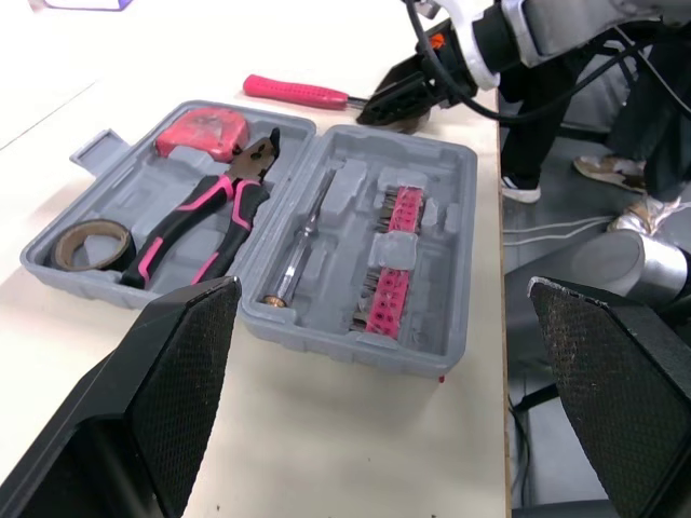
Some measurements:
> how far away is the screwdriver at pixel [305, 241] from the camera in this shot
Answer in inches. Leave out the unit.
10.4
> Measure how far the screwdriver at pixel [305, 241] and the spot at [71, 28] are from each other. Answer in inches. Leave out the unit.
18.2
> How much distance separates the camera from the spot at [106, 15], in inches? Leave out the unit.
20.9
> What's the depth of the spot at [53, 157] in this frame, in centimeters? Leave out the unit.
32.5
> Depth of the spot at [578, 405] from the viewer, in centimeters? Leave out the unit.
8.2
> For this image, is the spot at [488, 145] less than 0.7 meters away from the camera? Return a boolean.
True
